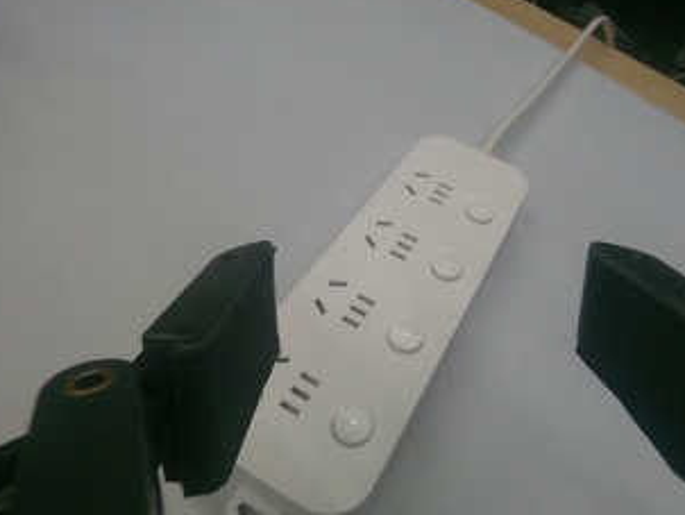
Operator: If this photo were rotated 180 degrees, which would then sit nearer the bottom edge, the round button near (352, 425) or the power strip?
Robot: the power strip
Operator: If you scatter-plot the objects' pixel coordinates on matplotlib's default y-up axes without inverting them, which of the round button near (352, 425) or the power strip is plotted higher?
Robot: the round button
